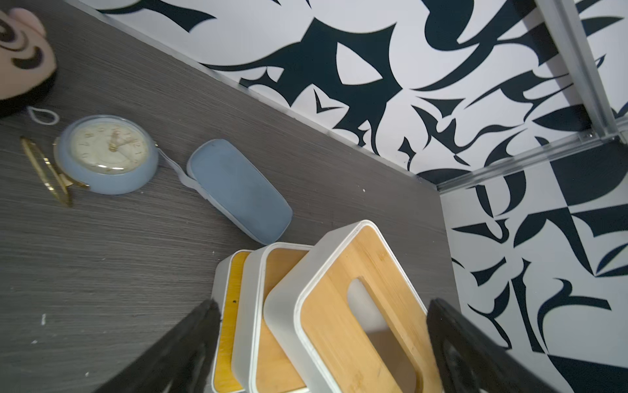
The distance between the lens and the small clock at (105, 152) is 244 millimetres.
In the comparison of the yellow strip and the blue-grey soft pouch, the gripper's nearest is the yellow strip.
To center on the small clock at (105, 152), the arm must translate left.
